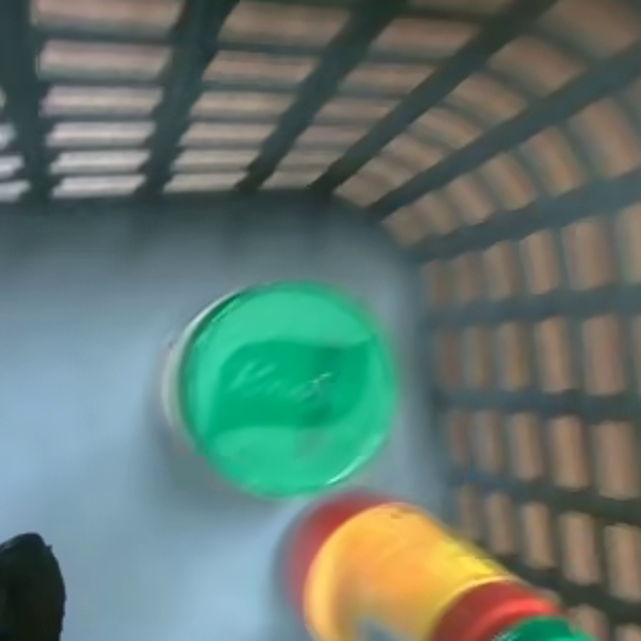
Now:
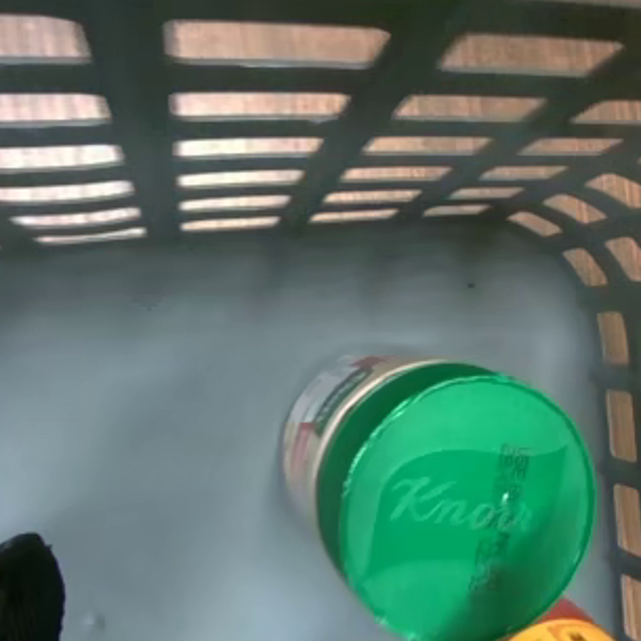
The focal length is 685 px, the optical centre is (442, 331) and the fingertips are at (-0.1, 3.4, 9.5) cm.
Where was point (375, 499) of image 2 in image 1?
[213, 377]
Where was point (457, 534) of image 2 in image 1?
[283, 406]
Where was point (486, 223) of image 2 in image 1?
[319, 201]
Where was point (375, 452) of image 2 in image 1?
[211, 342]
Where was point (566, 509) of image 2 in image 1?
[371, 390]
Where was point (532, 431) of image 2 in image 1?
[337, 328]
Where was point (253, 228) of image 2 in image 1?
[118, 192]
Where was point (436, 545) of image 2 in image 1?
[266, 414]
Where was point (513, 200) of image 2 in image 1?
[335, 168]
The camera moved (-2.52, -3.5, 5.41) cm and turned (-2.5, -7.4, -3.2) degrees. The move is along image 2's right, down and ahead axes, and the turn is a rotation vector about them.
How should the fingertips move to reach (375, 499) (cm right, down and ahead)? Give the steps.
In image 1: (213, 377)
Lens distortion: small
With the camera's turn undone = (213, 377) rotated by (2.5, 7.4, 3.2) degrees = (307, 336)
Disparity in y = 336 − 499 = -163 px
Pixels from centre = 336 − 331 = 5 px
Depth = (focal length × move down − pixels from centre × move ahead) ÷ disparity = (685 × (-3.5) − 5 × 5.41) ÷ (-163) = (-2397.5 − 27.05) ÷ (-163) = -2424.55 ÷ (-163) = 14.9 cm
Right of the camera = (x − centre x) × depth ÷ focal length = (375 − 442) × 14.9 ÷ 685 = -1.5 cm
Down from the camera = (y − centre y) × depth ÷ focal length = (499 − 331) × 14.9 ÷ 685 = 3.7 cm
Offset = (right, down, depth) − fingertips = (-1.5, 3.7, 14.9) − (-0.1, 3.4, 9.5) = (-1.4, 0.3, 5.4) cm
Between the fingers? no
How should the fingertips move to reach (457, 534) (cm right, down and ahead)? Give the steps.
In image 1: (283, 406)
Lens distortion: small
With the camera's turn undone = (283, 406) rotated by (2.5, 7.4, 3.2) degrees = (371, 368)
Disparity in y = 368 − 534 = -166 px
Pixels from centre = 368 − 331 = 37 px
Depth = (focal length × move down − pixels from centre × move ahead) ÷ disparity = (685 × (-3.5) − 37 × 5.41) ÷ (-166) = (-2397.5 − 200.17) ÷ (-166) = -2597.67 ÷ (-166) = 15.6 cm
Right of the camera = (x − centre x) × depth ÷ focal length = (457 − 442) × 15.6 ÷ 685 = 0.3 cm
Down from the camera = (y − centre y) × depth ÷ focal length = (534 − 331) × 15.6 ÷ 685 = 4.6 cm
Offset = (right, down, depth) − fingertips = (0.3, 4.6, 15.6) − (-0.1, 3.4, 9.5) = (0.4, 1.2, 6.1) cm
Between the fingers? no
